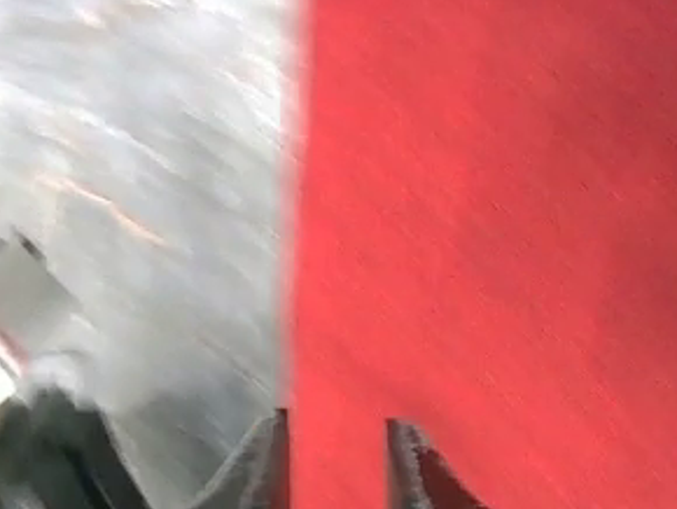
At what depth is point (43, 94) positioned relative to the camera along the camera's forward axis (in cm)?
34.4

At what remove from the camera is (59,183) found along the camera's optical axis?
0.350m

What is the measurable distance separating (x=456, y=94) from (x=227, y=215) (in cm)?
9.7

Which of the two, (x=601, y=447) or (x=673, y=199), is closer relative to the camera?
(x=673, y=199)

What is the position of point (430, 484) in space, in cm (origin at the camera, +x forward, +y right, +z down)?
(11.0, 1.1, 2.8)

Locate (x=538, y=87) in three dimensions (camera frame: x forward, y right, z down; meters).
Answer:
(0.184, 0.040, -0.033)

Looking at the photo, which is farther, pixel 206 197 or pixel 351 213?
pixel 206 197

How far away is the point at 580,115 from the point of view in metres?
0.179

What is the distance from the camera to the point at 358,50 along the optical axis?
21.9cm

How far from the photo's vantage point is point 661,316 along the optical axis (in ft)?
0.571

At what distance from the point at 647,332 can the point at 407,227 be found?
6.4 centimetres

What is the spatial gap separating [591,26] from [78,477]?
17.4 centimetres

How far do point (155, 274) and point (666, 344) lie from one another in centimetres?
18.5

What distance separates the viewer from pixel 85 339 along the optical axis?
0.362 m

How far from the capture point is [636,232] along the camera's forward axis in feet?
0.574

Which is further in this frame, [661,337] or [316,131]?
[316,131]

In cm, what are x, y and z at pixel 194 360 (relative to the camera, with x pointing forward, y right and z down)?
(30.4, -4.8, 3.6)

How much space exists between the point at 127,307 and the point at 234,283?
7.1 centimetres

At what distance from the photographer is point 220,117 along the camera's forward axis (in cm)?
26.6

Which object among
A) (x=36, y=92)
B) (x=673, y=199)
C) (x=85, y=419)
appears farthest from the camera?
(x=36, y=92)

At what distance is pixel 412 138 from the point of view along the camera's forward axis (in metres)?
0.212

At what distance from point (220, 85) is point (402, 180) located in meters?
0.074

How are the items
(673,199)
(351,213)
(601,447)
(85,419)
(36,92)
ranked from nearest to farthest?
(673,199), (601,447), (351,213), (85,419), (36,92)
